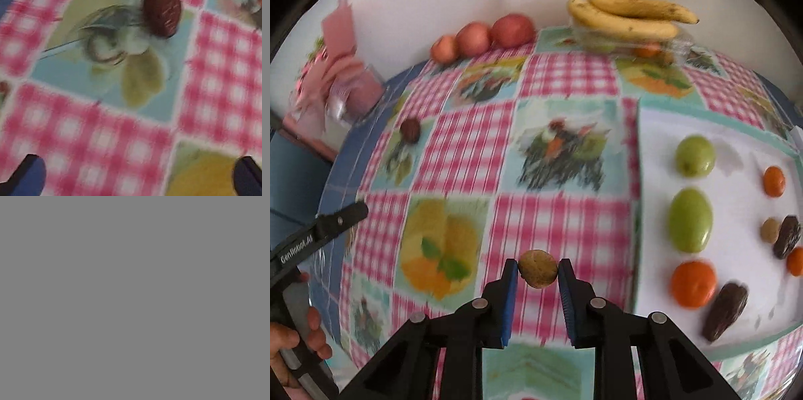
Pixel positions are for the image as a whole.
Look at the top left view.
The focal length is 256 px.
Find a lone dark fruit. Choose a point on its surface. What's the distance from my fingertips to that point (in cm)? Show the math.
Where the fingertips would meet: pixel (136, 151), depth ≈ 13.1 cm
Lone dark fruit: pixel (162, 11), depth ≈ 19.3 cm
Forward = object depth - fingertip depth = 19.3 - 13.1 = 6.2 cm
Right of the fingertips ≈ 2.0 cm
Down from the fingertips ≈ -9.2 cm
Distance = √(forward² + right² + down²) = √(6.2² + 2.0² + (-9.2)²) = 11.3 cm
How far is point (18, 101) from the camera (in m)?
0.171
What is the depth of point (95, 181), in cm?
16.0
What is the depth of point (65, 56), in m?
0.191
